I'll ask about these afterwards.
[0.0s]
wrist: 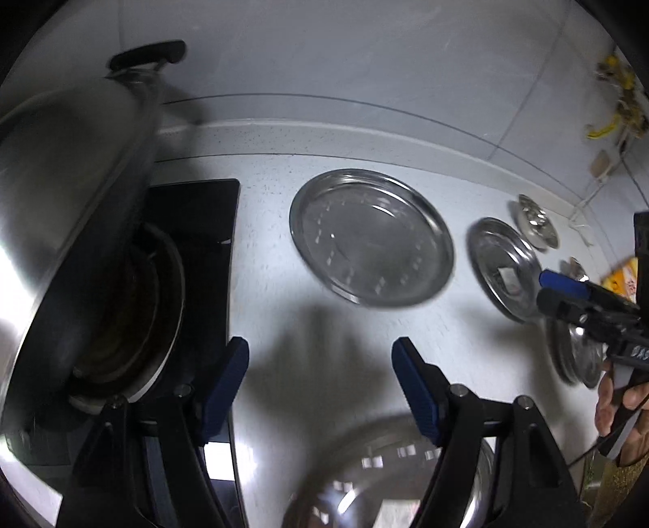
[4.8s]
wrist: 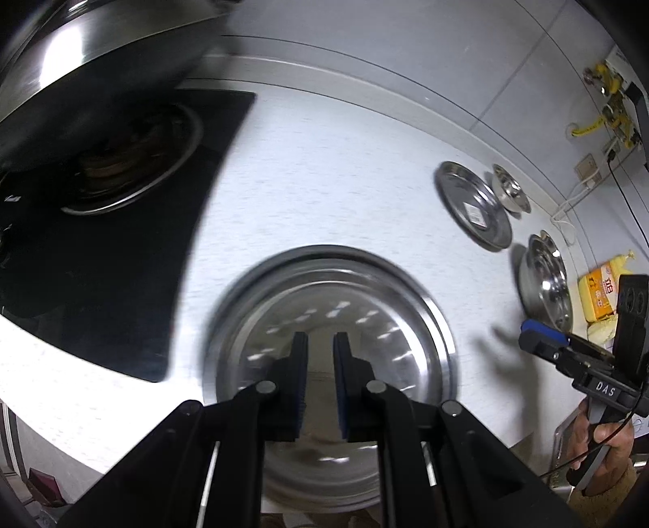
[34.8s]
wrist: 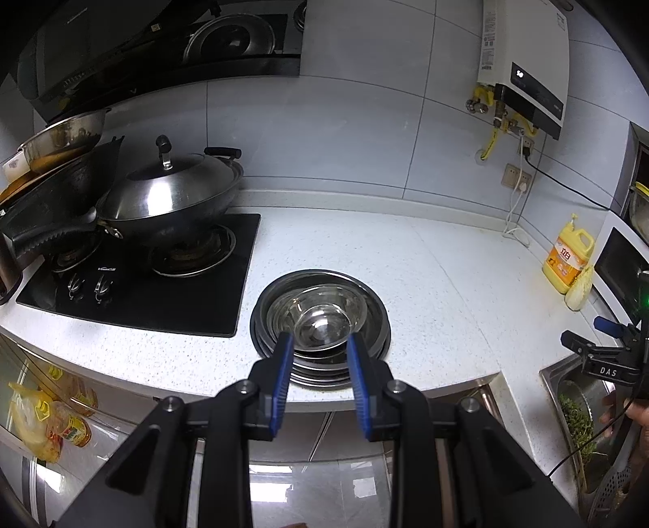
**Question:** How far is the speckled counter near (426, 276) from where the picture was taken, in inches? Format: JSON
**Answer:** {"value_in": 19.2}

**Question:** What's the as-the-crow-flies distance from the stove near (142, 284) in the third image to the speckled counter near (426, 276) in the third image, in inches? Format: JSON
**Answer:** {"value_in": 22.2}

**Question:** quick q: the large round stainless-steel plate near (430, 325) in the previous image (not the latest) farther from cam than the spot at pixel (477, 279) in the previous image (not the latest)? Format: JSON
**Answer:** {"value": false}

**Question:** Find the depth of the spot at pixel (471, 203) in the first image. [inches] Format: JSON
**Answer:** {"value_in": 12.9}

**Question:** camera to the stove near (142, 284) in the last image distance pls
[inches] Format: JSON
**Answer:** {"value_in": 14.7}

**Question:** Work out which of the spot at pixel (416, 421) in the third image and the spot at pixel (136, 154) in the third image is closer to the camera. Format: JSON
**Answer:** {"value": "spot at pixel (416, 421) in the third image"}

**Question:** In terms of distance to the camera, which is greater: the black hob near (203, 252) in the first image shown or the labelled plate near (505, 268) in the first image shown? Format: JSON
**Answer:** {"value": "labelled plate"}

